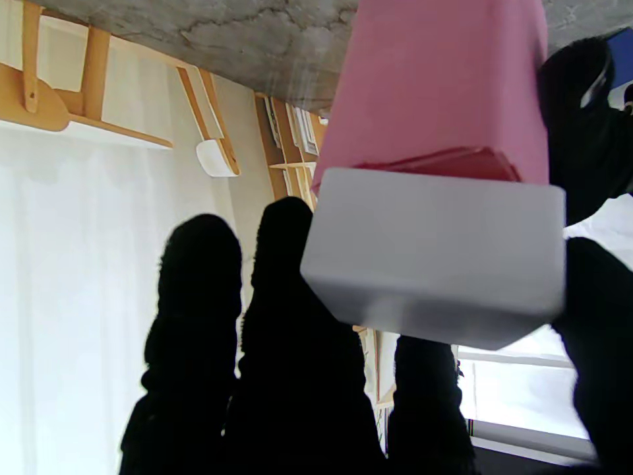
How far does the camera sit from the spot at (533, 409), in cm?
~159.0cm.
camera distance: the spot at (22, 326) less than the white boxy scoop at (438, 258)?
No.
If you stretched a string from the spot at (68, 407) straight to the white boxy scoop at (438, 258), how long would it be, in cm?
~32.0cm.
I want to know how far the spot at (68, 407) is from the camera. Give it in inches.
~11.1in.
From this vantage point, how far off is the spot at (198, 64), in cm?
~45.6cm.
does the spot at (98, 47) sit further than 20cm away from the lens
Yes.
